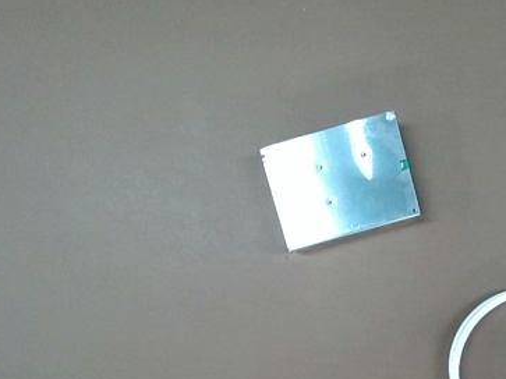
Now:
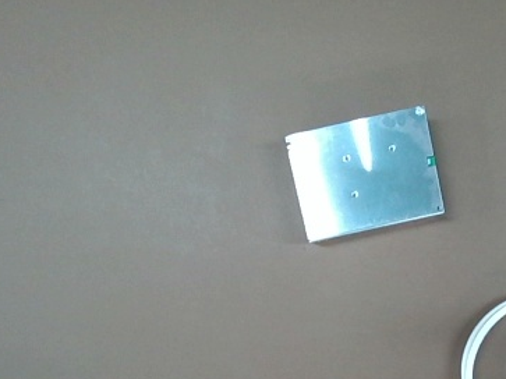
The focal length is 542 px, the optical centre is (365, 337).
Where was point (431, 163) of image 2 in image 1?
[404, 167]
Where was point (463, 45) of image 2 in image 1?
[431, 49]
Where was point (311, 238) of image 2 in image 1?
[291, 247]
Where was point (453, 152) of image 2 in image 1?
[428, 154]
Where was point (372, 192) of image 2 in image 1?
[348, 199]
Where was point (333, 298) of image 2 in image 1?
[318, 305]
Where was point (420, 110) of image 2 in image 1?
[390, 115]
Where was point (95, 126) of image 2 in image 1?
[78, 149]
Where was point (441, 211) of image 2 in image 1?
[417, 213]
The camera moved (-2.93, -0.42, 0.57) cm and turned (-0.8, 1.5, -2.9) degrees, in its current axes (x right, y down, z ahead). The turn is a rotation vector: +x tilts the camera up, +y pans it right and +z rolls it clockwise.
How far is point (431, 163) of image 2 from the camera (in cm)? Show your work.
Same point in image 1: (404, 167)
Lens distortion: small
Without the rotation = (404, 167) rotated by (0.8, -1.5, 2.9) degrees = (399, 161)
Parallax in x = 399 - 431 = -32 px
Pixels from centre = 399 - 365 = 34 px
Depth = (focal length × move right - pixels from centre × move ahead) / parallax = (542 × (-2.93) - 34 × 0.57) / (-32) = (-1588.06 - 19.38) / (-32) = -1607.44 / (-32) = 50.2 cm
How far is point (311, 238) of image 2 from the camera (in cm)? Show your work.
Same point in image 1: (291, 247)
Lens distortion: small
Without the rotation = (291, 247) rotated by (0.8, -1.5, 2.9) degrees = (281, 235)
Parallax in x = 281 - 311 = -30 px
Pixels from centre = 281 - 365 = -84 px
Depth = (focal length × move right - pixels from centre × move ahead) / parallax = (542 × (-2.93) - (-84) × 0.57) / (-30) = (-1588.06 - (-47.88)) / (-30) = -1540.18 / (-30) = 51.3 cm
